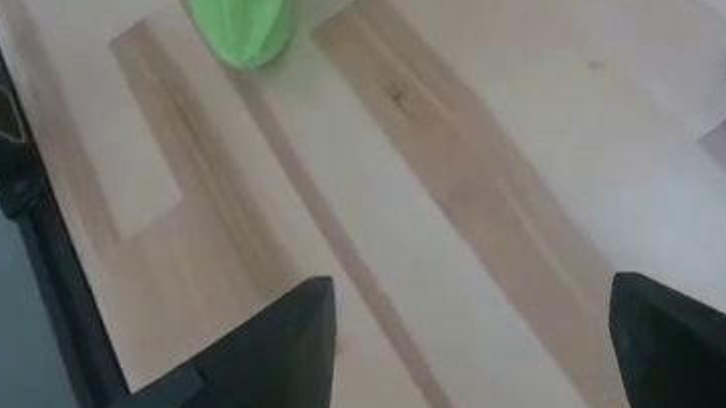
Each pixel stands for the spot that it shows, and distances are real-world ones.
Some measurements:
The Euclidean distance from pixel 529,328 to pixel 425,324 measures 0.038 metres.
Of pixel 566,240 and pixel 360,55, the camera is closer to pixel 566,240.
Relative to the camera, pixel 529,328 sits at a depth of 0.226 metres.
Pixel 360,55 and pixel 495,173 are 0.087 metres apart.
Between pixel 566,240 and pixel 346,270, the distance is 0.084 metres.
